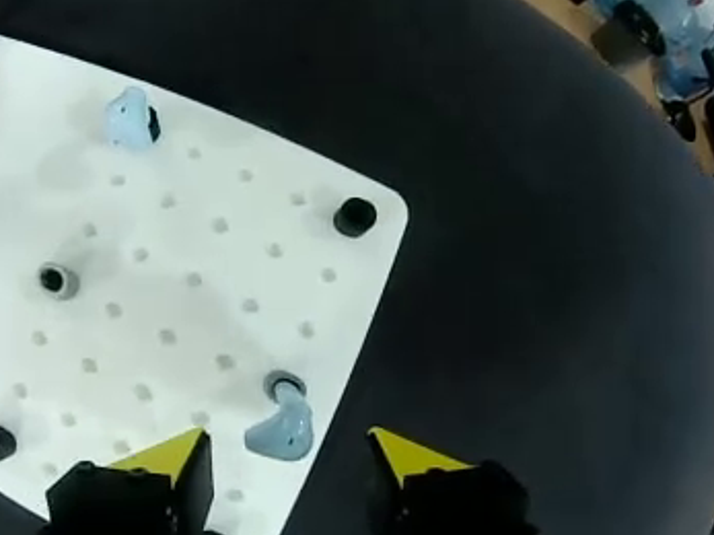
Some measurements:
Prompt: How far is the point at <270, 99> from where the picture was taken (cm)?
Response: 15.8 cm

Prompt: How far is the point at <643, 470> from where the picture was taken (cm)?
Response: 18.9 cm

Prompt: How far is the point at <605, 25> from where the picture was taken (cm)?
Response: 134.9 cm

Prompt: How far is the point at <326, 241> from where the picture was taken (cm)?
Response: 15.0 cm

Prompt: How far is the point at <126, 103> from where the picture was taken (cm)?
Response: 10.3 cm

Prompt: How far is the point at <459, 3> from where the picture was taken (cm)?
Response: 20.4 cm

